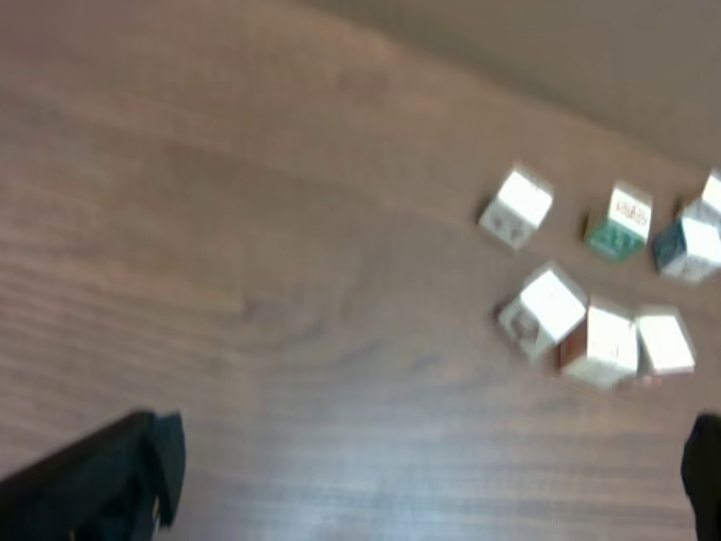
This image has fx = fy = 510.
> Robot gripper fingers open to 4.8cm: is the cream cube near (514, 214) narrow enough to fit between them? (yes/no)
yes
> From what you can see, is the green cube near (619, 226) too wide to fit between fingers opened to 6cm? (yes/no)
no
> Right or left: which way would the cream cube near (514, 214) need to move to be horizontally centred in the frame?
left
